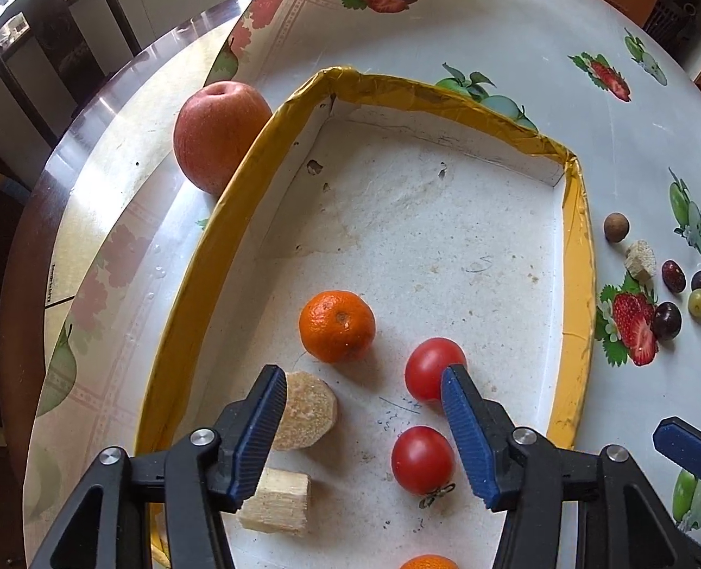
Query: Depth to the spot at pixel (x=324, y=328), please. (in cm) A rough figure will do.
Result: Close to 15 cm.
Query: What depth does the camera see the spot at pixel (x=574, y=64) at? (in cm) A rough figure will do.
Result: The camera is 22 cm from the spot at pixel (x=574, y=64).
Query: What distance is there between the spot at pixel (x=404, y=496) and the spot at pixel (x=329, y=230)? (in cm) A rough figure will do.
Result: I'd say 15 cm.
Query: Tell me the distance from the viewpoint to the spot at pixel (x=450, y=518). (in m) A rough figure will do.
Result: It's about 0.14 m away.
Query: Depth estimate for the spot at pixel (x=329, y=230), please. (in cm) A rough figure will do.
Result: 20 cm.
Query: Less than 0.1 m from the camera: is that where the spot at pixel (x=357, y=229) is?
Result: No.
